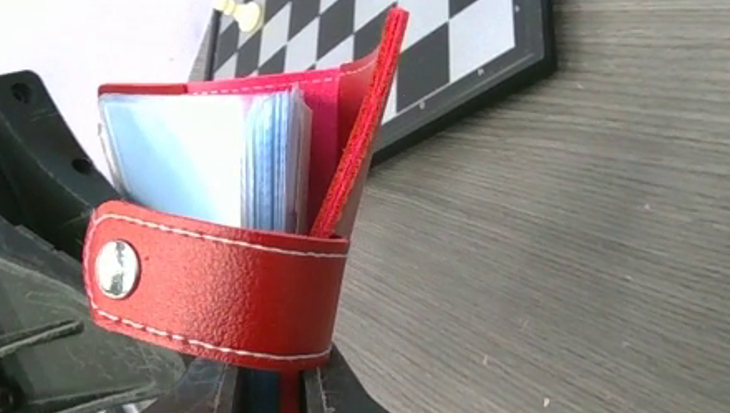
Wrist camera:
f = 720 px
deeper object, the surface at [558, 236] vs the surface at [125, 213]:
surface at [558, 236]
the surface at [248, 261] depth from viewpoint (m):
0.109
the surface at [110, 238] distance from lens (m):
0.115
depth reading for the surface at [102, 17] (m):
0.683
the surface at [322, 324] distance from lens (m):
0.117
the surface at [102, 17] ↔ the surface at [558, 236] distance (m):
0.548
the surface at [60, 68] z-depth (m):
0.670
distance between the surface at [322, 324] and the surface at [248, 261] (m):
0.017
